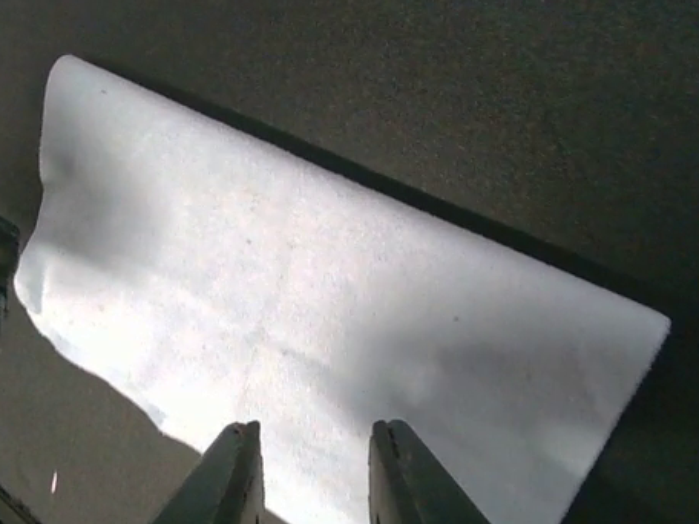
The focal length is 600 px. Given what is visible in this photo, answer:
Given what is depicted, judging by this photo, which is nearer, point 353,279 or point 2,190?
point 353,279

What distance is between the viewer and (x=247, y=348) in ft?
0.41

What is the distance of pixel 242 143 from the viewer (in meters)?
0.12

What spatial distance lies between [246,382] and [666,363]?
76 millimetres

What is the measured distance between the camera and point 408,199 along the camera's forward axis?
10.7 cm

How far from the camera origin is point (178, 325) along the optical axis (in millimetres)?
132

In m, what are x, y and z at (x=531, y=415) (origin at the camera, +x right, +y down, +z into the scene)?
(0.029, 0.025, 0.101)

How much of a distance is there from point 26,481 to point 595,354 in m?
0.15

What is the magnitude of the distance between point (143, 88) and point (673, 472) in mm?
124

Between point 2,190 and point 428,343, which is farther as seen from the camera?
point 2,190

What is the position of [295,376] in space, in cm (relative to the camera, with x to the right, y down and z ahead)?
(-1.1, 2.3, 12.0)

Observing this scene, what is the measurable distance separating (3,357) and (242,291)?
87mm

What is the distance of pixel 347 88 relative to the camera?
0.11 metres

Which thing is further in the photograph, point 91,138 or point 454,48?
point 91,138

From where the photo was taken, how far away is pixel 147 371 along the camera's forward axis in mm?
137

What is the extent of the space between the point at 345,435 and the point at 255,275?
0.04 m

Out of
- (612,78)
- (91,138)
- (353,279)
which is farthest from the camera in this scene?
(91,138)

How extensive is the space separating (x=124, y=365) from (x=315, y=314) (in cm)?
5.5

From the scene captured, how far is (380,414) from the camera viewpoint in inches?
4.42

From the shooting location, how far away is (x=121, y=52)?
13.4 cm

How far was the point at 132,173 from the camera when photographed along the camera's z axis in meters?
0.14

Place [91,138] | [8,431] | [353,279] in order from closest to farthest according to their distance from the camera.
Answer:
[353,279], [91,138], [8,431]

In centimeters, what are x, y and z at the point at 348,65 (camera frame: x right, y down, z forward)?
(0.0, -3.6, 11.0)
